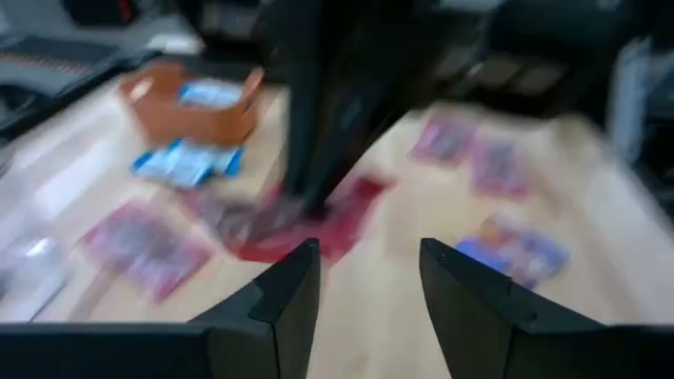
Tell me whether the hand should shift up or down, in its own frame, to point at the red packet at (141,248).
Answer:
down
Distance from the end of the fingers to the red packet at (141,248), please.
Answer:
10.2 inches
